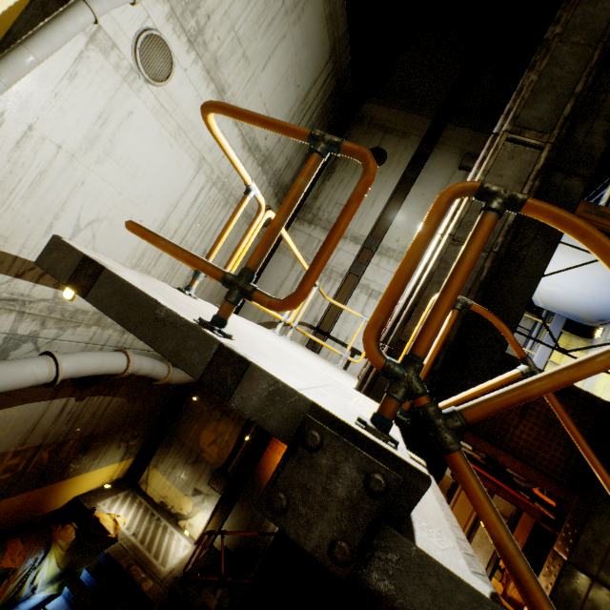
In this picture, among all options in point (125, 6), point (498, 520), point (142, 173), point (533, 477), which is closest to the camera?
point (498, 520)

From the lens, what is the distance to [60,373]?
532 cm

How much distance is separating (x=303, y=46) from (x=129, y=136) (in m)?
5.99

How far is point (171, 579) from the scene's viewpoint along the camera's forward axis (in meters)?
8.22

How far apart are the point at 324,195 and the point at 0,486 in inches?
480

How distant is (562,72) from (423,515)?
5.25m

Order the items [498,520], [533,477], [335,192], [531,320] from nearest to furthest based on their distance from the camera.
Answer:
[498,520] < [533,477] < [531,320] < [335,192]

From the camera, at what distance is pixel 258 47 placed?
7.32 meters

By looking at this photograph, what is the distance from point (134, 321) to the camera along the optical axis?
65.4 inches

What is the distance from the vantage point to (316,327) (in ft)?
34.0

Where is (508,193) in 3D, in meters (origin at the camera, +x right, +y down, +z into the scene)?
(0.98, -0.54, 1.47)

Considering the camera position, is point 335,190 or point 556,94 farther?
point 335,190

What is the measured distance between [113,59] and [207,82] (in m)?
2.05

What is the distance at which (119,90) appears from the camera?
5262mm

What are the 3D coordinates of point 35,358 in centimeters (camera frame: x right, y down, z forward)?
(-456, 91, 516)

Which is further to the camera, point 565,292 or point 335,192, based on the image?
point 335,192

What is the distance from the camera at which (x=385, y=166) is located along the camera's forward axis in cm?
1140

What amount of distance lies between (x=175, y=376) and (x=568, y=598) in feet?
27.3

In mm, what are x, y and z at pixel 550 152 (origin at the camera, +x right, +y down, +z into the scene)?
(2909, -1802, 3615)

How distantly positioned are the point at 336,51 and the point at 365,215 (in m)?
5.32

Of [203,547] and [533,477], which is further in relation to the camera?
[203,547]

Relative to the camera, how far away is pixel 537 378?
1291 mm

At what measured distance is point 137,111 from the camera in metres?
5.66
